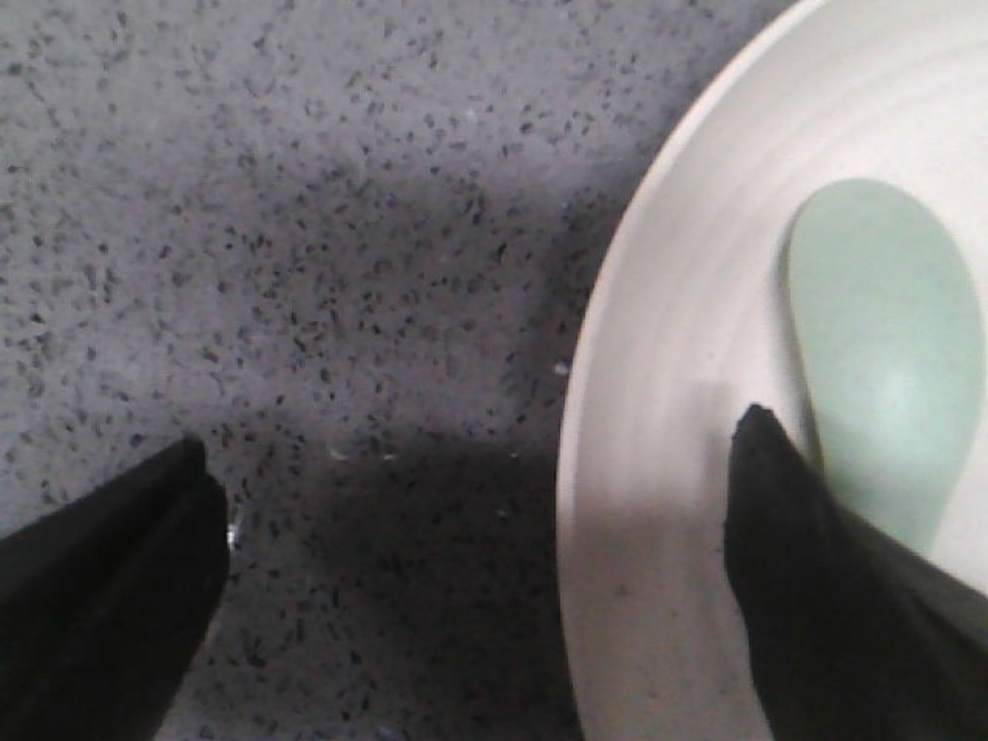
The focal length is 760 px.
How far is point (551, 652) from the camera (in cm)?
14.0
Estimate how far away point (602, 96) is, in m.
0.156
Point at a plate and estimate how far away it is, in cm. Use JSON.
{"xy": [852, 88], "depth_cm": 14.4}
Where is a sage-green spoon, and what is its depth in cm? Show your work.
Pixel: (886, 317)
Edges: (861, 179), (928, 548)
Span in pixels = sqrt((928 - 861)^2 + (548 - 179)^2) = 375 px
Real span: about 6.8 cm
Depth = focal length * real span / span in pixels = 760 * 6.8 / 375 = 13.8 cm
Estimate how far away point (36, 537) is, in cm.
7.2
